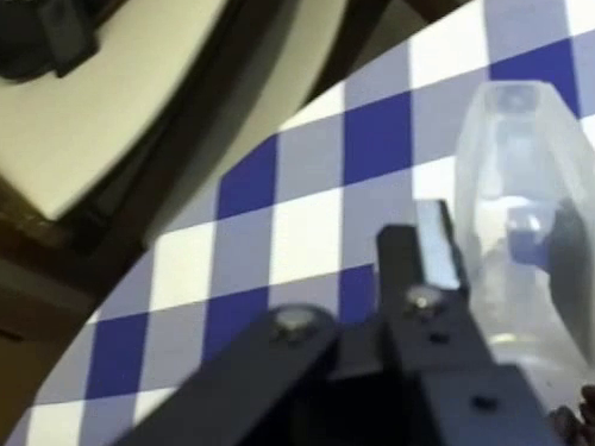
In camera coordinates, point (58, 402) has a depth of 512 mm.
Seen from the camera, point (135, 215) lies at a depth of 919 mm.
In camera coordinates, point (76, 175) has a depth of 875 mm.
